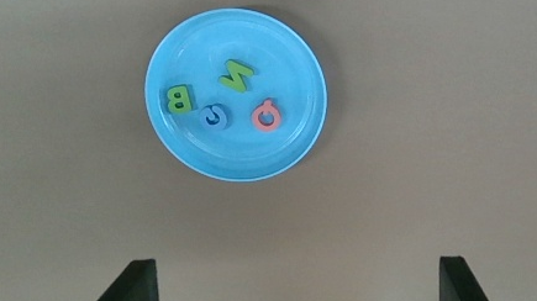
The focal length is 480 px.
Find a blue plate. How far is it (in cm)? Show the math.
Pixel: (235, 83)
Endpoints: (146, 94), (326, 94)
Span in pixels = 326 - 146 = 180 px
Physical span ≈ 19.8 cm
Depth = focal length × physical span / span in pixels = 480 × 19.8 / 180 = 52.8 cm
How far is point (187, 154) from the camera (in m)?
0.547
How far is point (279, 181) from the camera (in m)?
0.577
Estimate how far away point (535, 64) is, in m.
0.528
